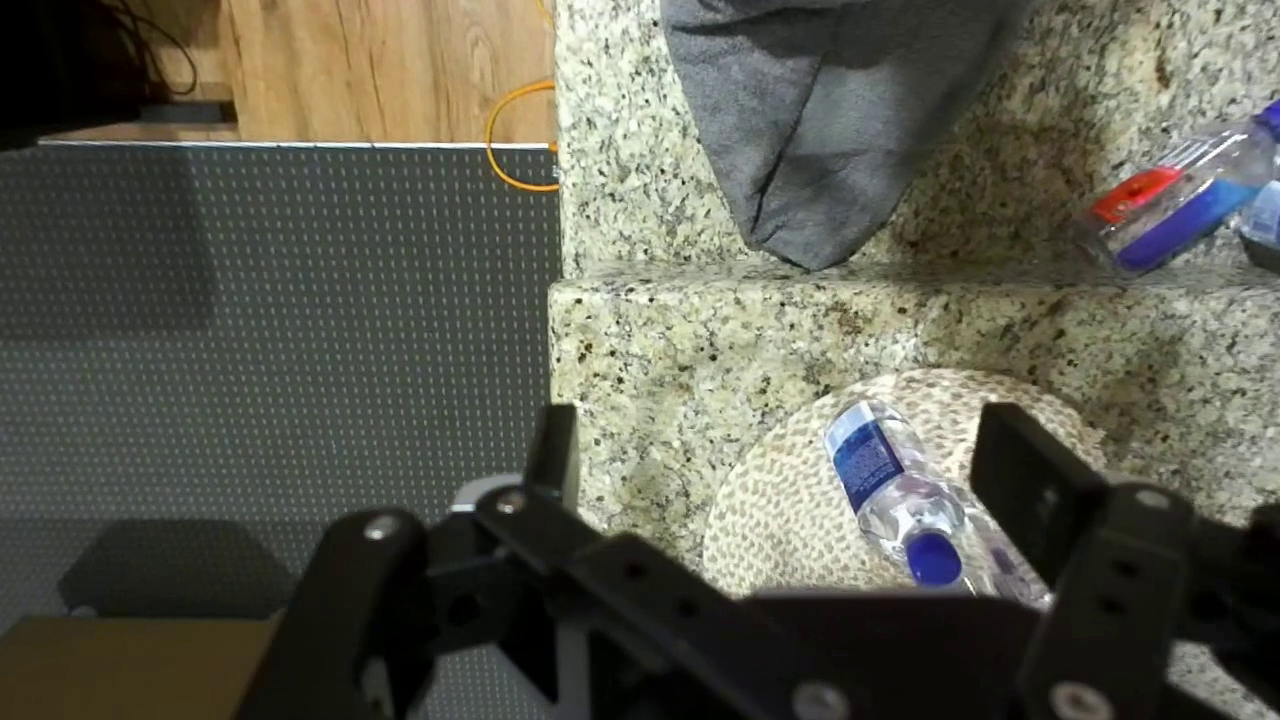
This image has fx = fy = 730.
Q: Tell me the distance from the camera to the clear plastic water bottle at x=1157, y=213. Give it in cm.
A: The depth at the clear plastic water bottle at x=1157, y=213 is 64.0 centimetres.
